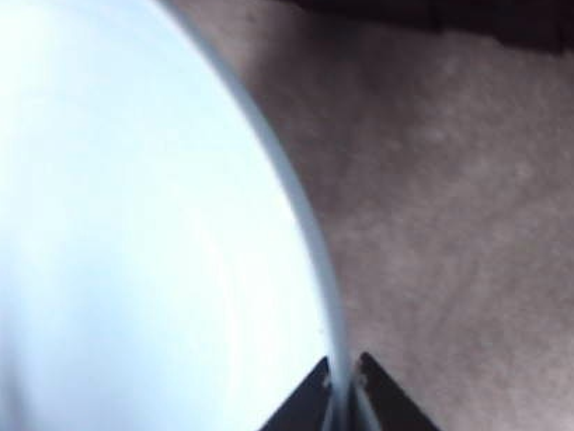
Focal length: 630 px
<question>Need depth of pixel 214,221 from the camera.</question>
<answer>15.9 centimeters</answer>
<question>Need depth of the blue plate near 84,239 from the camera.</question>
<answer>18.4 centimeters</answer>
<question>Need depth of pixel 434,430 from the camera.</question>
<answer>9.4 centimeters</answer>
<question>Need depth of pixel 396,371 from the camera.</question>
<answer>26.2 centimeters</answer>
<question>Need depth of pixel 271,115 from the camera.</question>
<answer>30.8 centimeters</answer>
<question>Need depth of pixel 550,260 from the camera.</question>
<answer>23.2 centimeters</answer>
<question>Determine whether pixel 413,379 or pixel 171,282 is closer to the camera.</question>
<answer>pixel 171,282</answer>
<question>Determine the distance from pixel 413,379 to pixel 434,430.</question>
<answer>17.0 centimeters</answer>
